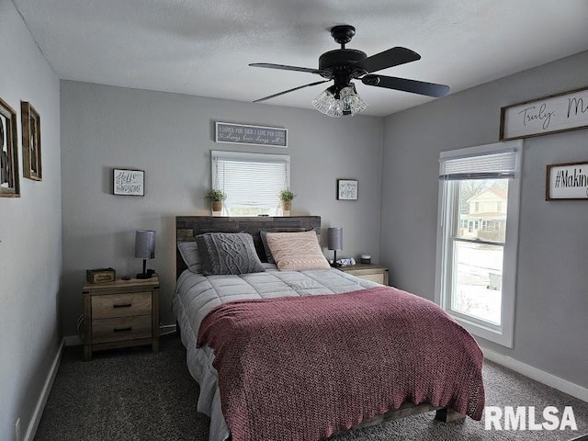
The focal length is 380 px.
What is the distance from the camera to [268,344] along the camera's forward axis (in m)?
1.92

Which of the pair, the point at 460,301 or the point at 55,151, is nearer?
the point at 55,151

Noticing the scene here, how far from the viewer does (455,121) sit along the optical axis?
3.81 meters

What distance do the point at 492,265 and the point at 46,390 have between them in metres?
3.75

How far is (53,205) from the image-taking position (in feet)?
10.4

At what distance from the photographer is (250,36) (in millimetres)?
2541

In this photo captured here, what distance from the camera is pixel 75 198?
3570 millimetres

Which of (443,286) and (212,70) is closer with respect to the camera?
(212,70)

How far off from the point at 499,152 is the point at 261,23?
2.33 metres

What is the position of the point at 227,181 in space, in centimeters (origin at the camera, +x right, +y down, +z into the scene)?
(-72, -42, 411)

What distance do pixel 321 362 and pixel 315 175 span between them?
2.88m

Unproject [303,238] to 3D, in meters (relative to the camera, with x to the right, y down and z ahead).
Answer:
(0.10, 0.19, 3.99)

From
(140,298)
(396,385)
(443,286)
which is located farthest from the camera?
(443,286)

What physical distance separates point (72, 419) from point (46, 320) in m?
0.79

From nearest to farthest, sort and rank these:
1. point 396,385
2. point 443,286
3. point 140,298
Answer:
point 396,385 → point 140,298 → point 443,286

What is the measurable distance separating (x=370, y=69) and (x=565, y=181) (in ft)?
5.95

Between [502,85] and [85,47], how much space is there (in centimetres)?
338

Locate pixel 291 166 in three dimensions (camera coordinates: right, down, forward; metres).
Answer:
(-0.03, -0.63, 4.40)

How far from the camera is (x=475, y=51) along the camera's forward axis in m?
2.75

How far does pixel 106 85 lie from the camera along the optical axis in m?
3.63

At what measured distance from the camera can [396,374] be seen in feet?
6.94

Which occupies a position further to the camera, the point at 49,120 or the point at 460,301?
the point at 460,301

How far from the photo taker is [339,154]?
4656 millimetres
